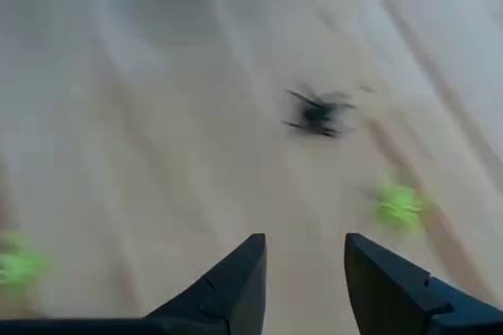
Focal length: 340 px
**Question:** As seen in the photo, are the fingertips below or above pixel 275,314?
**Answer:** above

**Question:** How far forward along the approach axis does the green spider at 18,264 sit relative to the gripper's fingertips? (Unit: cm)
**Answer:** 4.0 cm

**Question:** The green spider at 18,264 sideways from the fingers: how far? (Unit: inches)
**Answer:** left 5.3 in

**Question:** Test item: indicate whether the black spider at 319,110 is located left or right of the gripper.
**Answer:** right

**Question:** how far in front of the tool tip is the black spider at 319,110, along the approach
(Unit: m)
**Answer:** 0.085 m

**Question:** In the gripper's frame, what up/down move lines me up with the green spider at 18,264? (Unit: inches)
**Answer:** down 1.3 in

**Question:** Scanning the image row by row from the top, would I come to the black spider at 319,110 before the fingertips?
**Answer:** yes

